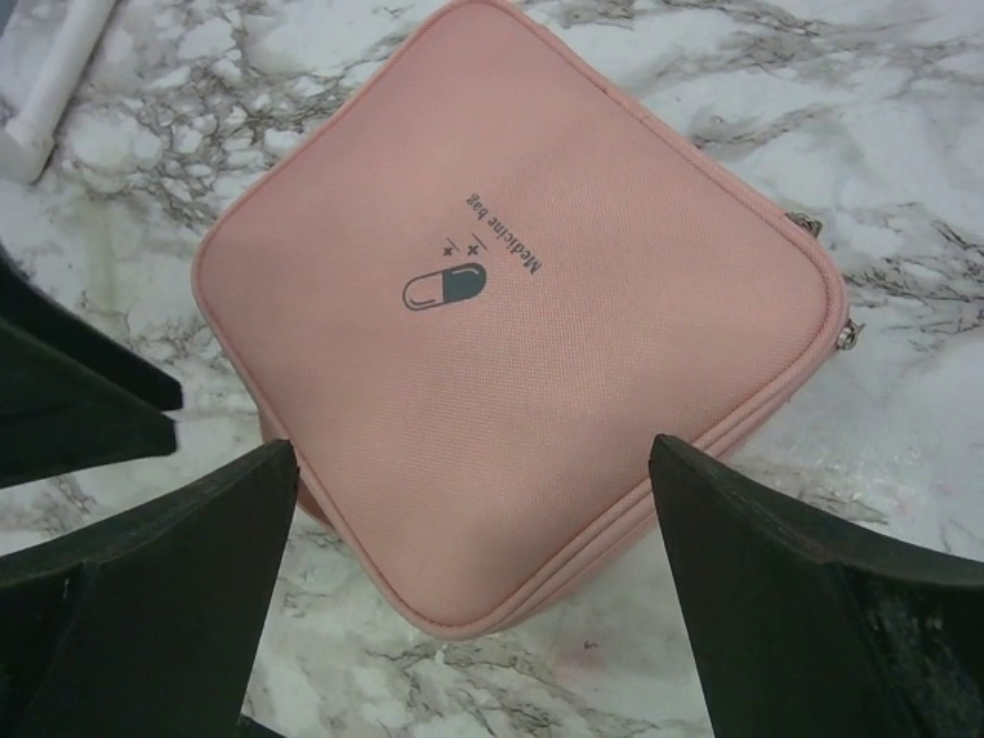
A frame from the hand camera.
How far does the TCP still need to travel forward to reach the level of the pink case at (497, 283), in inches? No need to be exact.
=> 4 in
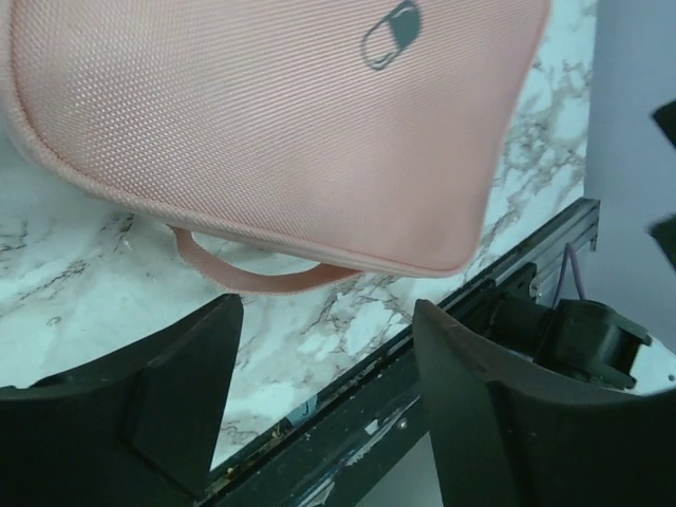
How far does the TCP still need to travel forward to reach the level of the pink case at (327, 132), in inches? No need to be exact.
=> 3 in
